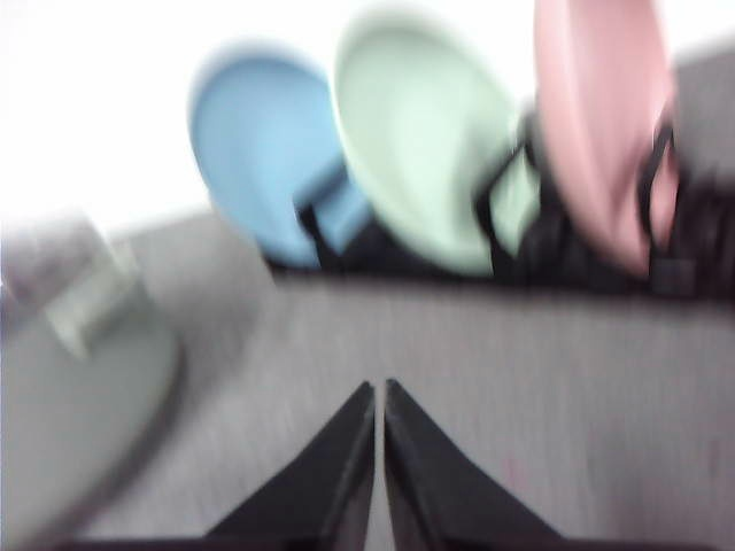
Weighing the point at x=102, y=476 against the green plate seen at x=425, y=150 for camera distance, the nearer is the point at x=102, y=476.
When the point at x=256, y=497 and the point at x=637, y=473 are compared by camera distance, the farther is the point at x=637, y=473.
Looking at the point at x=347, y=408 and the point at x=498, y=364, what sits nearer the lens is the point at x=347, y=408.
